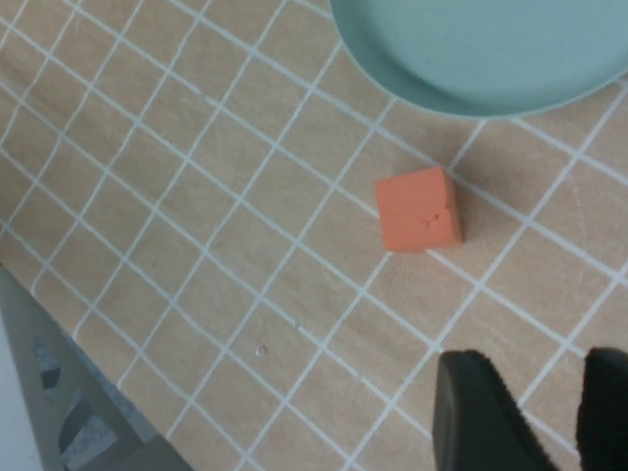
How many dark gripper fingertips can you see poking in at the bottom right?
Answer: Two dark fingertips are visible there.
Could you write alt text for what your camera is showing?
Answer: A small orange-red block sits near a pale teal dish on a tan surface with a grid of white lines.
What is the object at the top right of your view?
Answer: Part of a rounded, pale teal dish
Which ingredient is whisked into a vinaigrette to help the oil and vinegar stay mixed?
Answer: Mustard
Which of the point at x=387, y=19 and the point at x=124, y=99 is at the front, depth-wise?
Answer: The point at x=387, y=19
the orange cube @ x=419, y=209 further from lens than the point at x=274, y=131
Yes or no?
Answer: No
